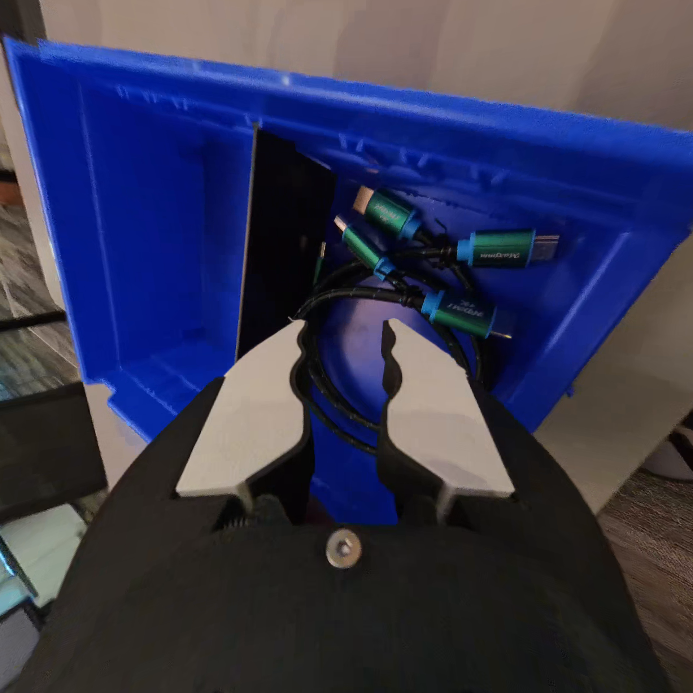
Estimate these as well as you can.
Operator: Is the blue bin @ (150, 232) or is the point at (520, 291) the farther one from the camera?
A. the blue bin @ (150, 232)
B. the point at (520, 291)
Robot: A
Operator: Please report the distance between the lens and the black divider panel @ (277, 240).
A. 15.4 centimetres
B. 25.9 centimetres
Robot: A
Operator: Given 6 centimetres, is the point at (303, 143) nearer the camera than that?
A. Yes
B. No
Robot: B
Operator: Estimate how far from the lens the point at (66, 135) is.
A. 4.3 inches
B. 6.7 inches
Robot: B
